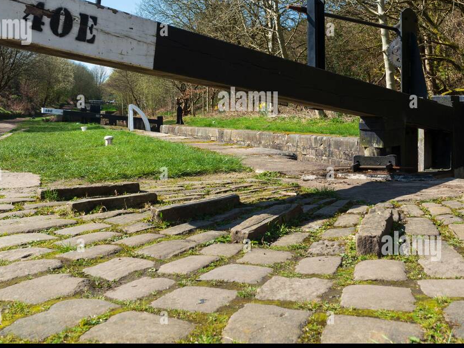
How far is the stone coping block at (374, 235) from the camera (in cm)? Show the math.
Edges: (385, 208), (362, 255)
Actual span ≈ 30.2 cm
Apparent span = √((385 − 362)² + (255 − 208)²) = 52 px
Focal length ≈ 470 px
Depth = focal length × actual span / apparent span = 470 × 30.2 / 52 = 273.0 cm
